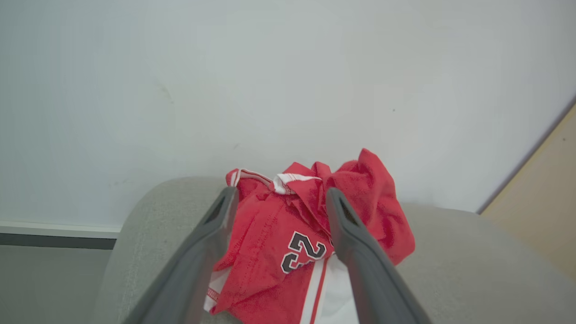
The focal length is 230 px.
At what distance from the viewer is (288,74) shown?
0.459 meters

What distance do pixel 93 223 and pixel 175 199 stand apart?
33.5 centimetres

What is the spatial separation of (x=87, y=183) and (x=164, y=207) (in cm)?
27.3

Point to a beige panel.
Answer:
[543,203]

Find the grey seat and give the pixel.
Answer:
(474,254)

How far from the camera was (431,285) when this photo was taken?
0.955 feet

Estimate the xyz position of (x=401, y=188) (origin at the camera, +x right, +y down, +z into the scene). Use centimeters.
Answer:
(36.8, 8.6, 72.6)

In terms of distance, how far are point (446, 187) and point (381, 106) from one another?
49.4 centimetres

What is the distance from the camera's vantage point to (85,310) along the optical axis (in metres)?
0.405

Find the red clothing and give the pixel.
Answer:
(276,234)

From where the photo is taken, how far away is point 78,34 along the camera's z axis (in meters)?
0.335

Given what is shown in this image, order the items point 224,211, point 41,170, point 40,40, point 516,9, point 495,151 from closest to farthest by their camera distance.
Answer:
point 224,211, point 40,40, point 41,170, point 516,9, point 495,151

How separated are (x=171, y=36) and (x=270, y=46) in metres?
0.167

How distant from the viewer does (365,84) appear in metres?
0.518

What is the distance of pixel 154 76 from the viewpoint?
0.393 metres

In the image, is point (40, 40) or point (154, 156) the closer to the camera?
point (40, 40)

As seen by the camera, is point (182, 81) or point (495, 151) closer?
point (182, 81)

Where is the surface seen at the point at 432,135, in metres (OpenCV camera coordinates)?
(0.419, -0.079, 0.658)

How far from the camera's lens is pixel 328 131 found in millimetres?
550

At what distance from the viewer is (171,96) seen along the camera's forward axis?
41.6 centimetres
